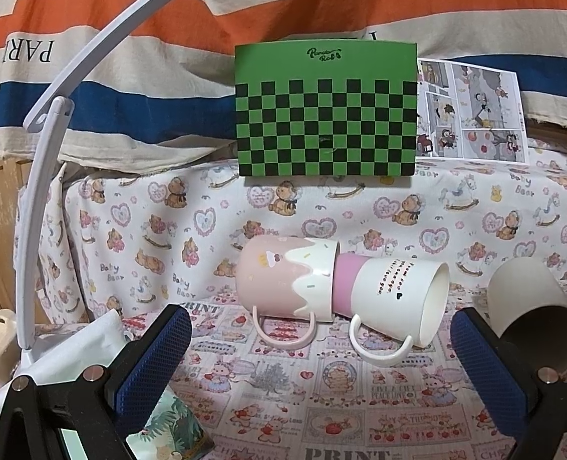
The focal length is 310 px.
The depth at point (224,433) is 177 mm.
The depth at point (434,398) is 188 mm.
The depth at point (96,31) is 279 mm.
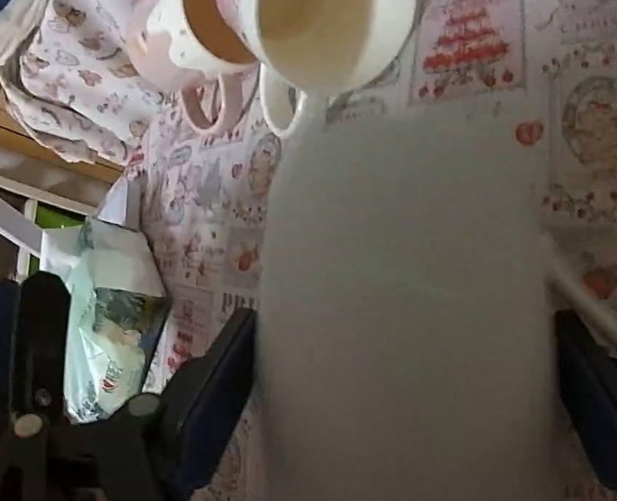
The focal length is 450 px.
The depth at point (308,83) is 182 mm.
The depth at point (185,159) is 322 mm.
The depth at point (117,368) is 287 mm.
